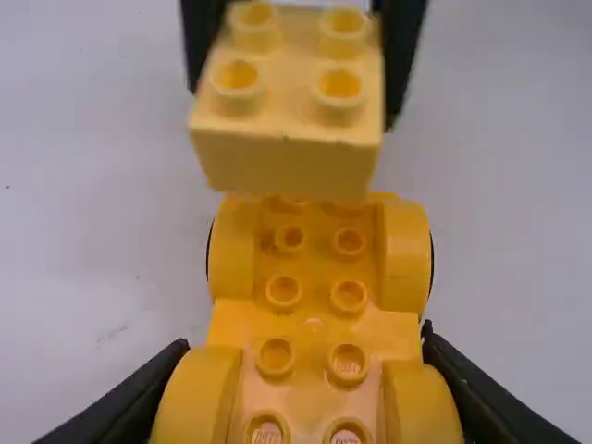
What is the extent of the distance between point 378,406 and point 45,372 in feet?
0.30

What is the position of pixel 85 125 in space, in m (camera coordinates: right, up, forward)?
(-0.103, 0.047, 0.168)

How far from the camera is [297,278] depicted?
90 mm

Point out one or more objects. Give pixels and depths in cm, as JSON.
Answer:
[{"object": "paler yellow block", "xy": [288, 153], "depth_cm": 5.9}]

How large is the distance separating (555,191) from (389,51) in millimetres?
115

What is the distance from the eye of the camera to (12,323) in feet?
0.36

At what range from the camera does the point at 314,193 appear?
0.07 m

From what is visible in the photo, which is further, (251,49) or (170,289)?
(170,289)

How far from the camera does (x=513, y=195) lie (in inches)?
5.55

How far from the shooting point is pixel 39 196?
14.1 cm

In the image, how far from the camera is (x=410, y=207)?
96 mm

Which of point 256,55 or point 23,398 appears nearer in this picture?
point 256,55

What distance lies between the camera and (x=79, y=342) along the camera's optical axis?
0.10 m

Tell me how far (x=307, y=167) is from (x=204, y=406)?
4.7 centimetres

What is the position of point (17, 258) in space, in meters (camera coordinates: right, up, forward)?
(-0.099, -0.011, 0.123)

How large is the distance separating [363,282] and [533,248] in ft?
0.24

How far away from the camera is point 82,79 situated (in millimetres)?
193

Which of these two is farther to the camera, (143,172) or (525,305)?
(143,172)
